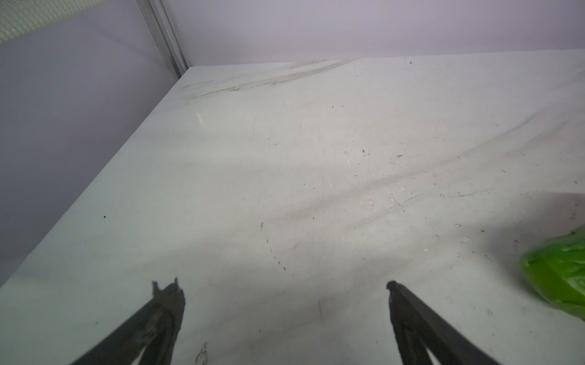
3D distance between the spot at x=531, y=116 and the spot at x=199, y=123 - 0.394 meters
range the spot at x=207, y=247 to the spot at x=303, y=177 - 0.104 meters
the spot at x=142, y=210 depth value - 0.200 meters
